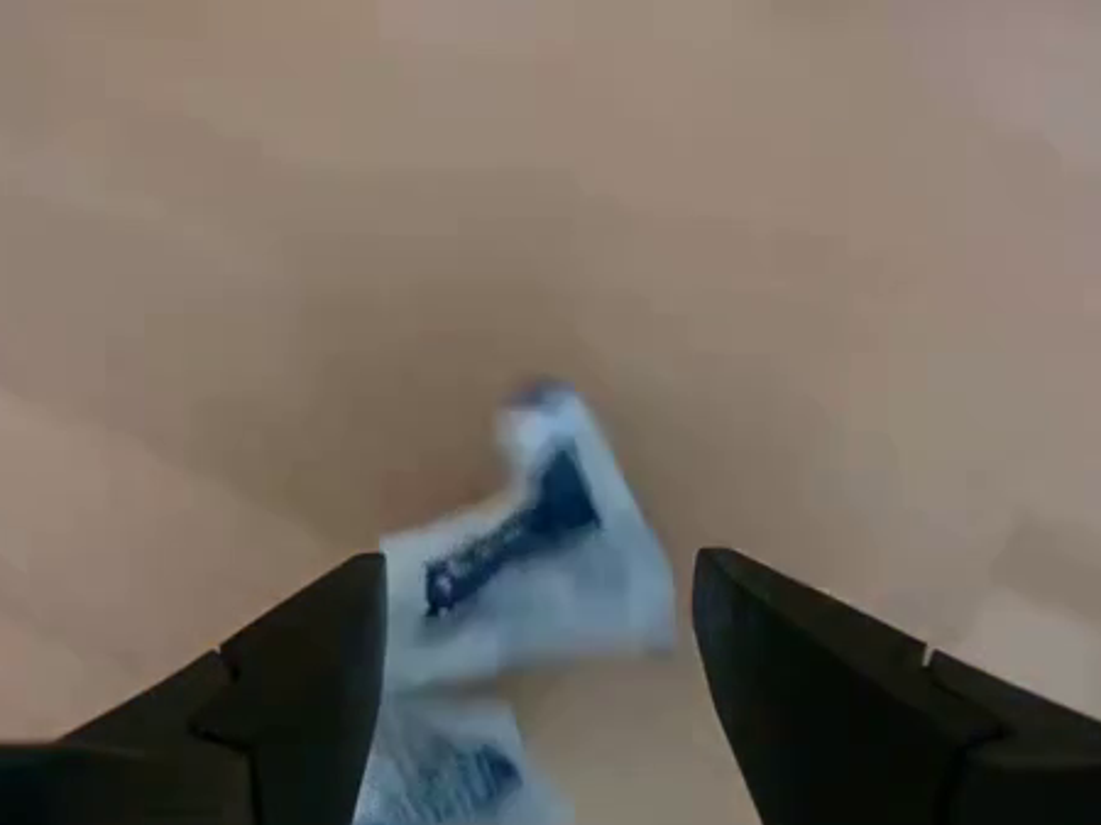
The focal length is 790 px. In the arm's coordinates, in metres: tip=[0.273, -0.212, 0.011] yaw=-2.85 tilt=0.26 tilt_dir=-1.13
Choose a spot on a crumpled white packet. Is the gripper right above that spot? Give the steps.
Crumpled white packet: at (532, 552)
Going straight down, the gripper lands at: (536, 566)
Offset right in the picture ≈ 0.000 m
Offset up in the picture ≈ 0.002 m
Picture right, in the arm's axes = (cos(yaw), sin(yaw)) = (cos(-2.85), sin(-2.85)) = (-0.958, -0.287)
Picture up, in the arm's axes = (-sin(yaw), cos(yaw)) = (0.287, -0.958)
Move = offset right * picture right + offset up * picture up = 0.000 * (-0.958, -0.287) + 0.002 * (0.287, -0.958) = (0.001, -0.002) m
Target = tip + move = (0.273, -0.212) + (0.001, -0.002) = (0.274, -0.214) m
Distance to move = sqrt(0.001^2 + (-0.002)^2) = 0.002 m
Lined up (within 0.02 m)? 0.002 < 0.02, so yes
